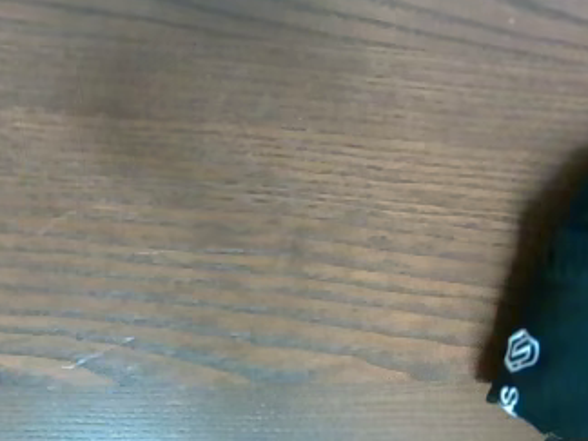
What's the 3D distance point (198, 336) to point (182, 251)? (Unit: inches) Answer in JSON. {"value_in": 1.8}
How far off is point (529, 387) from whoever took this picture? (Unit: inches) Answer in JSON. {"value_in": 12.5}
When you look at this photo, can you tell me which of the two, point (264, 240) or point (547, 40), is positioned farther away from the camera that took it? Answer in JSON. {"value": "point (547, 40)"}
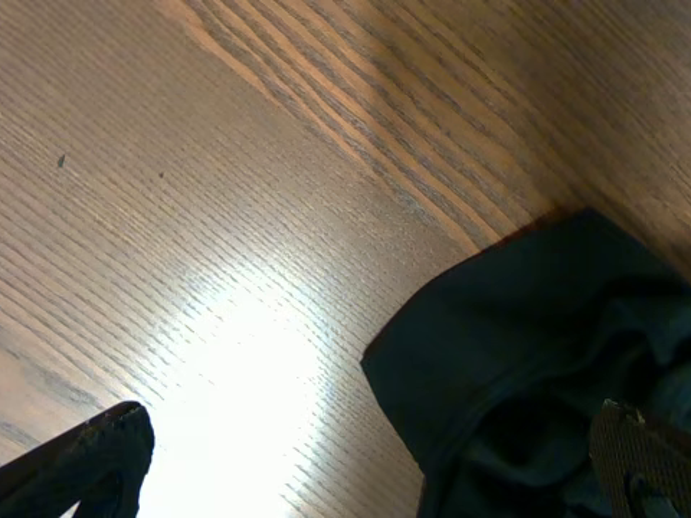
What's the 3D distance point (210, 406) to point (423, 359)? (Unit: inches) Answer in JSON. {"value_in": 4.8}
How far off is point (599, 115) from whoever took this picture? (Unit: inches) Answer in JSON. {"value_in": 9.0}
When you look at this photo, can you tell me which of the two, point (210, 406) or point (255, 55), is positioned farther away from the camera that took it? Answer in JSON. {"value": "point (210, 406)"}
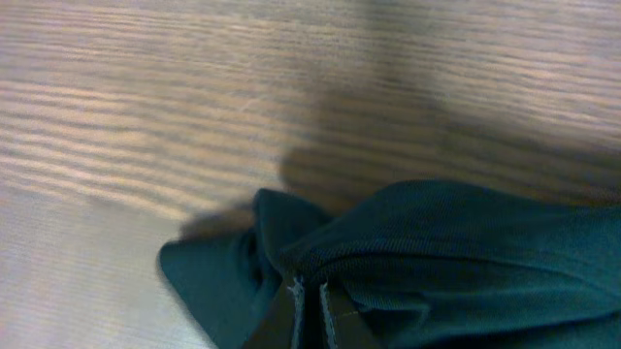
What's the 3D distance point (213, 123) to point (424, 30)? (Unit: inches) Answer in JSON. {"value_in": 6.0}
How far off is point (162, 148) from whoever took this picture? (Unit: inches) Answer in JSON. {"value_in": 8.5}
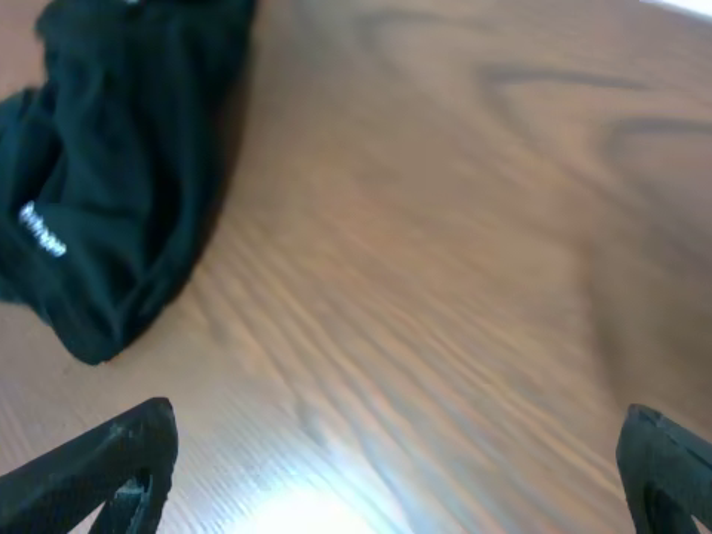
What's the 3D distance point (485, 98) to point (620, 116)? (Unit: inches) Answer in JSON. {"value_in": 3.3}
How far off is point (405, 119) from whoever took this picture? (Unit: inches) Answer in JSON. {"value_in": 12.9}
